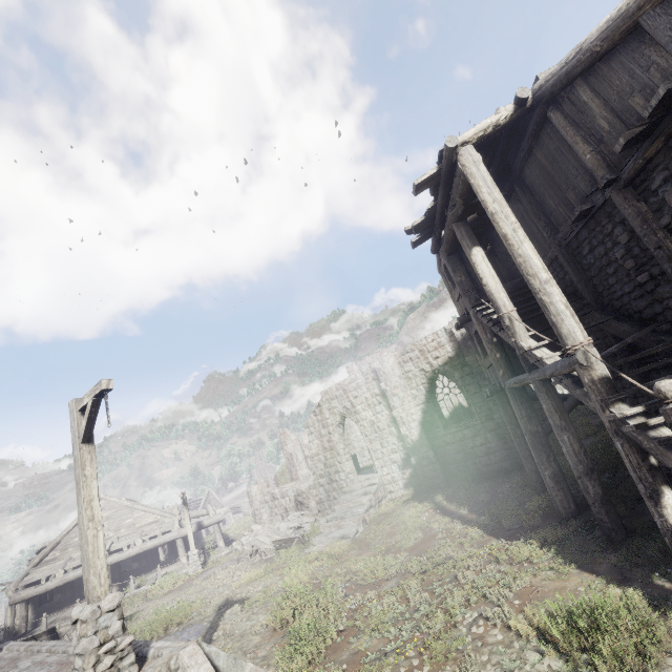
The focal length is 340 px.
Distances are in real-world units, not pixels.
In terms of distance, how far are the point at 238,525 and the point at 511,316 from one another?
33.8 metres

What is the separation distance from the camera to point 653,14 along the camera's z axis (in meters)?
4.86

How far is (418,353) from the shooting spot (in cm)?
1877

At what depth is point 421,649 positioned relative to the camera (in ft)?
19.1

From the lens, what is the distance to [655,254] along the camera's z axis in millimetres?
6242

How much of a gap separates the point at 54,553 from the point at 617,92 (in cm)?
3406

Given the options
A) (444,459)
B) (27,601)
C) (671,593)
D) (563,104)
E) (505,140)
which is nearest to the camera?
(671,593)

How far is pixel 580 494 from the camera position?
10.6 m

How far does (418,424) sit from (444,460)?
2.18 m

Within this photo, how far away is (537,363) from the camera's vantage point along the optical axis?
786cm

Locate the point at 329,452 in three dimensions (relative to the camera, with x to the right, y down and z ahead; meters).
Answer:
(-0.44, 7.54, 21.83)

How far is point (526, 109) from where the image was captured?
7.82 m

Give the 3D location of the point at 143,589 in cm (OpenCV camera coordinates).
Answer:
(-1196, 1574, 2086)

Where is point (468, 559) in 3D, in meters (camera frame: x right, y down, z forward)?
(3.45, 5.79, 8.73)

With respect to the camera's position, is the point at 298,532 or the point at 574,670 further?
the point at 298,532

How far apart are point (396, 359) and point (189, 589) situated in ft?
52.7

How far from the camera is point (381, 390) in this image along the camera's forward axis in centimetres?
1997

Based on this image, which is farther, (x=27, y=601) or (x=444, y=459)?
(x=27, y=601)

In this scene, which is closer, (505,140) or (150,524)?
(505,140)

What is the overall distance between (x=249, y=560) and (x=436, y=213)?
63.9 ft

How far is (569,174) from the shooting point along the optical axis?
7.79 meters

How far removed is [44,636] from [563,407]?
20762 mm

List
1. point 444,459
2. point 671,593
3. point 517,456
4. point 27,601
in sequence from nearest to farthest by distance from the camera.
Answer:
point 671,593 → point 517,456 → point 444,459 → point 27,601
